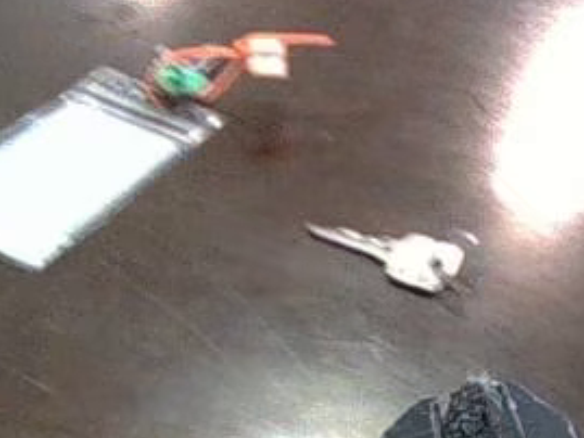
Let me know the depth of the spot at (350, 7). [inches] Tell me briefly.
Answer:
The spot at (350, 7) sits 17.6 in from the camera.
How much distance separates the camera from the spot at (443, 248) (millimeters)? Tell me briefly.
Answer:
From where the picture was taken, the spot at (443, 248) is about 308 mm away.
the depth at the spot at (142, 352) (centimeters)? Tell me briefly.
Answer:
From where the picture was taken, the spot at (142, 352) is about 27.1 cm away.
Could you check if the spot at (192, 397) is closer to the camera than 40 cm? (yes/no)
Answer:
yes
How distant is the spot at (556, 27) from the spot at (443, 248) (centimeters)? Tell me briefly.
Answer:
Going straight from the spot at (443, 248) to the spot at (556, 27) covers 18.2 cm.
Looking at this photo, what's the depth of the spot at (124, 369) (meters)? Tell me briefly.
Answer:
The spot at (124, 369) is at a depth of 0.265 m.
